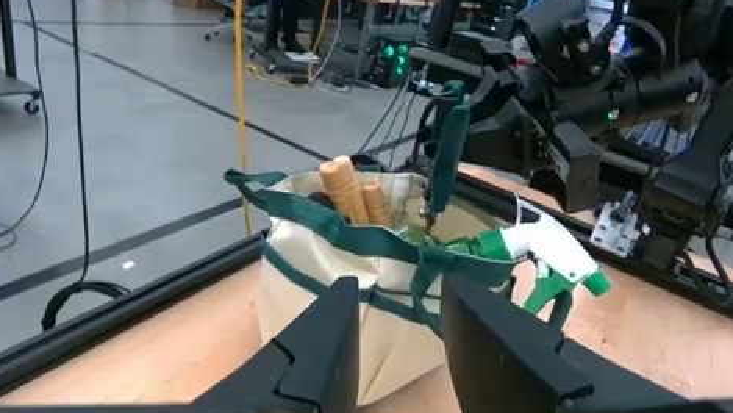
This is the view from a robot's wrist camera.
[request] fingertips to the beige bag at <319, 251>, forward component along the gripper's axis only in centimeters?
[reply] 20.1
[request] What is the remaining forward travel for the fingers to reach the wooden tool handle at <374, 199> in centimeters?
[reply] 27.3
[request] Horizontal alignment with the beige bag requires moving which way, left or right?
[reply] left
[request] am I lined up on the wooden tool handle at <374, 199> to within 4 centimeters
[reply] No
